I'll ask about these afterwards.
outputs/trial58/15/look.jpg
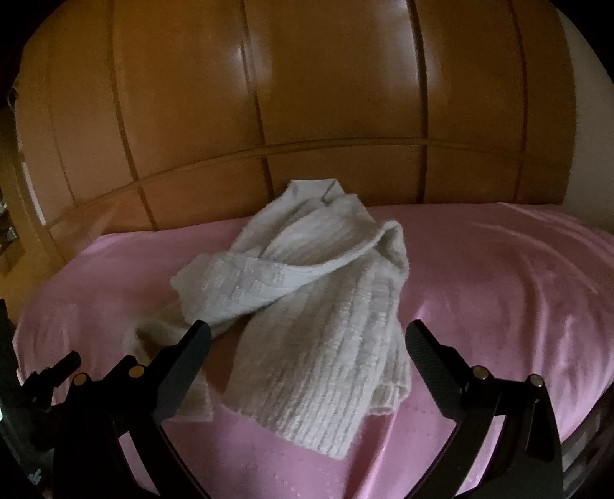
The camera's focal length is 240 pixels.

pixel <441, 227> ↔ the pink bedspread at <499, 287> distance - 0.21 metres
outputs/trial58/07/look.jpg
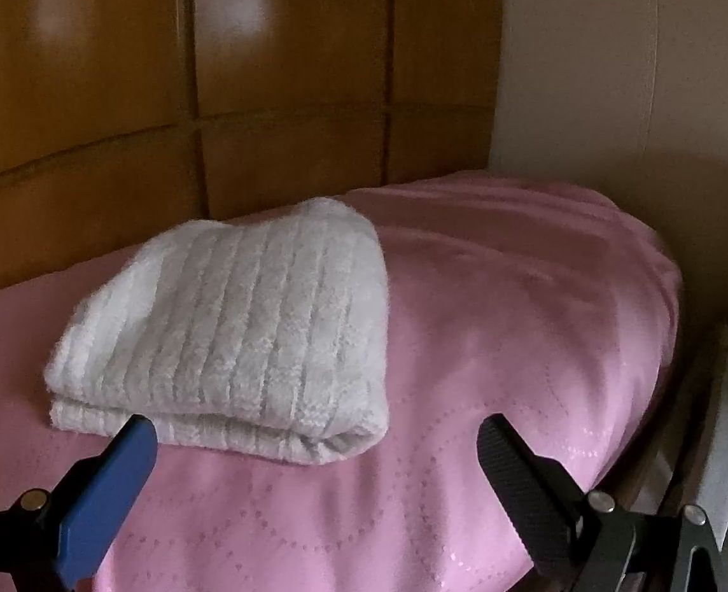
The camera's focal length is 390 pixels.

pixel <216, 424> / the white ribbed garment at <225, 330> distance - 0.04 metres
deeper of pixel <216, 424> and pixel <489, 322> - Pixel <489, 322>
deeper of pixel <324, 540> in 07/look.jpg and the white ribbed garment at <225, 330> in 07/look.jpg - The white ribbed garment at <225, 330> in 07/look.jpg
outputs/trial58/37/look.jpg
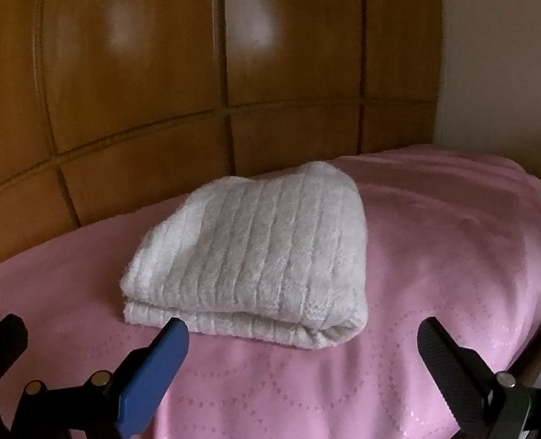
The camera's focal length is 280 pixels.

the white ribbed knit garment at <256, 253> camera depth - 0.17 metres
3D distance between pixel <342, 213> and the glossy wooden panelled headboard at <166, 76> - 0.38 metres
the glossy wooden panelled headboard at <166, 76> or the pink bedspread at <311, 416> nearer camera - The pink bedspread
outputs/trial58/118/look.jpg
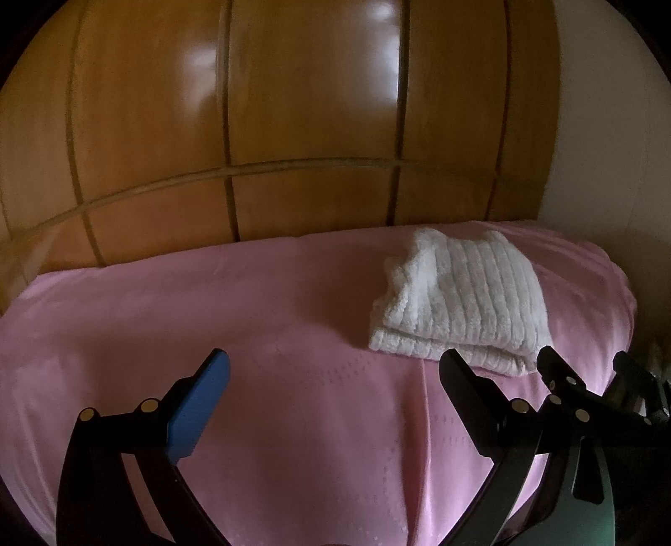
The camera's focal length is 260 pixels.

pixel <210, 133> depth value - 0.42 metres
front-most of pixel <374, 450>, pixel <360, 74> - Pixel <374, 450>
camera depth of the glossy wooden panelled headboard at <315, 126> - 0.48 metres
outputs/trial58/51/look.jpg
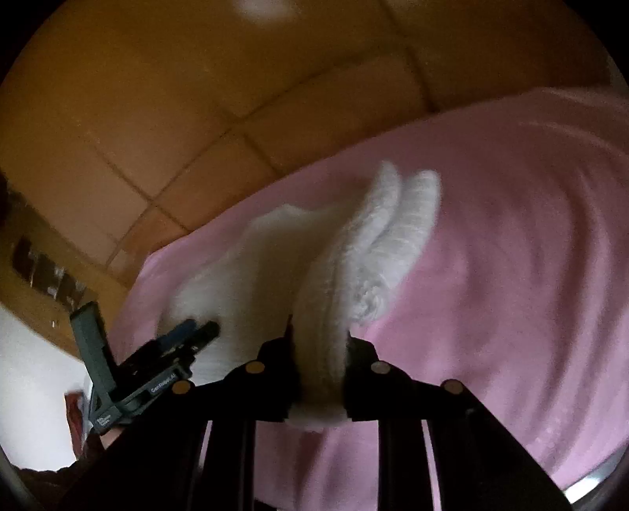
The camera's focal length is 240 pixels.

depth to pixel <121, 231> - 0.61 metres
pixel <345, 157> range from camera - 0.40 metres
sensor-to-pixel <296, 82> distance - 0.35 metres
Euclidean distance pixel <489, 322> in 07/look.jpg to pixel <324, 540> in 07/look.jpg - 0.19 metres
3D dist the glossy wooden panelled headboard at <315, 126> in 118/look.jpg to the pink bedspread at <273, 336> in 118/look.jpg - 0.42 metres
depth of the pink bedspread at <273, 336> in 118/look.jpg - 0.35 metres
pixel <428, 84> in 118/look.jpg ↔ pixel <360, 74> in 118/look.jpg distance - 0.18 metres
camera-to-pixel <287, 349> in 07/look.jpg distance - 0.16 metres
